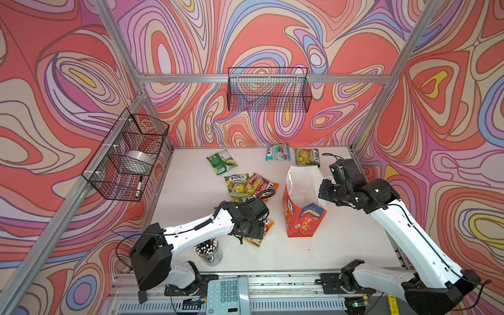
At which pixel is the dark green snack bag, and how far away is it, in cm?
(221, 161), 113.3 cm
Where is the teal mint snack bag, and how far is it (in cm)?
(277, 152), 116.9 cm
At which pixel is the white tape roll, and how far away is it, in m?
(140, 156), 0.751 m
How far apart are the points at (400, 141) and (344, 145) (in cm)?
41.5
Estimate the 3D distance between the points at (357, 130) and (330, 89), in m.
0.360
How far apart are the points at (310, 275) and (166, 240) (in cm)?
61.4
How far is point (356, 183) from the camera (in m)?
0.520
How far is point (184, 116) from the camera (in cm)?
110.2
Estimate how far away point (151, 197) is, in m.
1.050
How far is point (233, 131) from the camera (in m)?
1.192
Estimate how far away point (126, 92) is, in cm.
85.8
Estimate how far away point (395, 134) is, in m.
0.907
